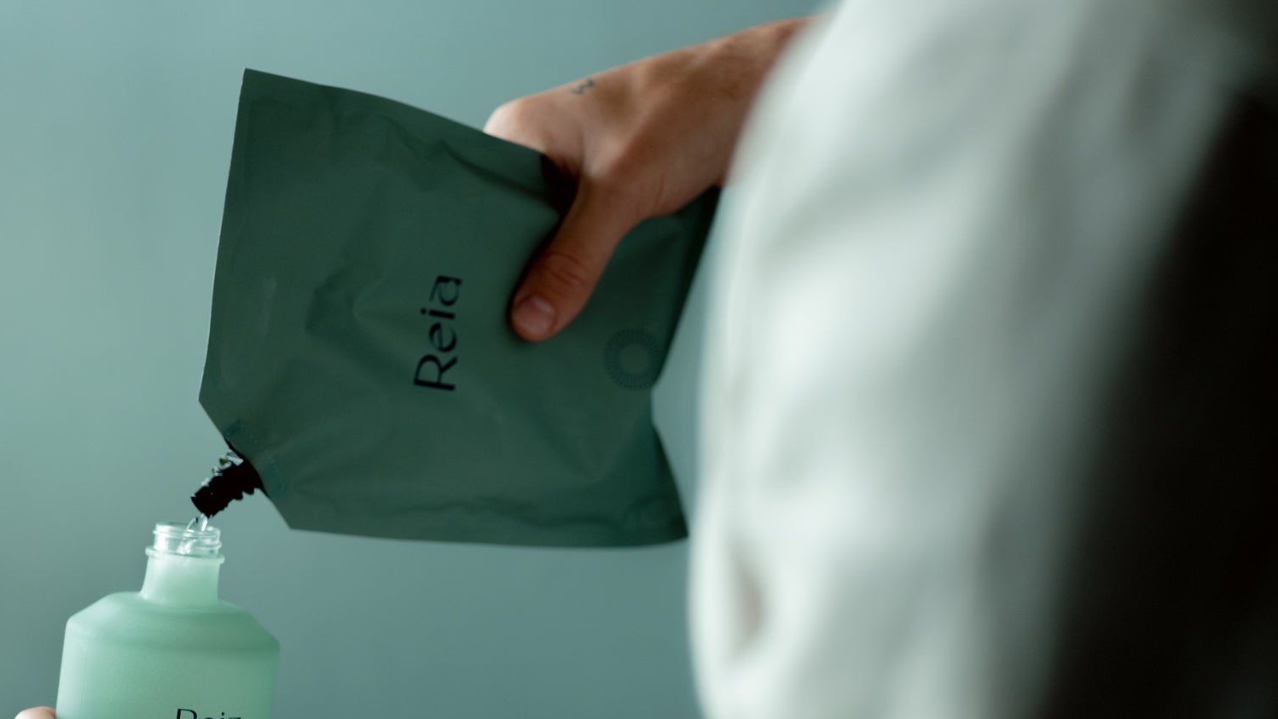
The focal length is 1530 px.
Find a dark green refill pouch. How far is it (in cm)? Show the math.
Position in the image: (431, 334)
Endpoints: (232, 172), (684, 532)
Apparent size = sqrt((684 - 232)**2 + (532 - 172)**2) = 578 px
Real size ~ 22.0 cm
Depth = focal length * real size / apparent size = 1530 * 22.0 / 578 = 58.2 cm
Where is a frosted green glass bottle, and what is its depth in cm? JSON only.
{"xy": [174, 685], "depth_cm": 59.2}
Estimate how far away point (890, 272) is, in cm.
30.5
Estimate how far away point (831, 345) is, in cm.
30.9
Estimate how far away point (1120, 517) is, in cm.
29.9
